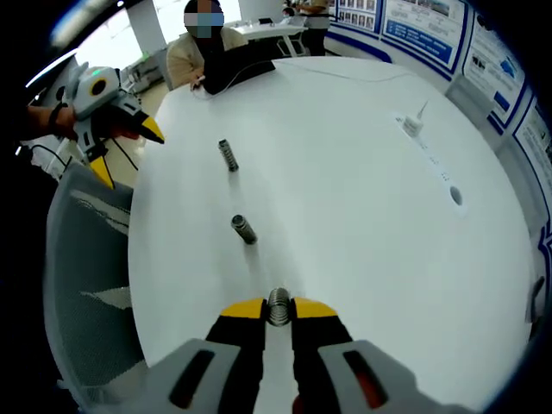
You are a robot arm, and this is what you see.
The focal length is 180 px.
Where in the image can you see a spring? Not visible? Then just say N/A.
(279, 304)
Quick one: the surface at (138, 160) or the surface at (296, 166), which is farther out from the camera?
the surface at (138, 160)
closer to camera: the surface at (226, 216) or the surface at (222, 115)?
the surface at (226, 216)
